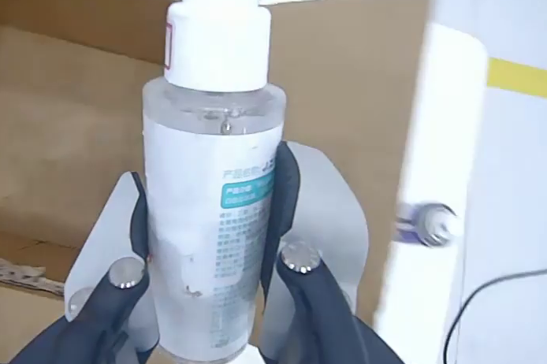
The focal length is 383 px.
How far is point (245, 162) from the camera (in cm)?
9.2
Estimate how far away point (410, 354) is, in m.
0.438
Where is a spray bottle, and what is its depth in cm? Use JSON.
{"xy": [212, 57], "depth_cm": 8.6}
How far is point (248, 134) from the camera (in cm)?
8.9
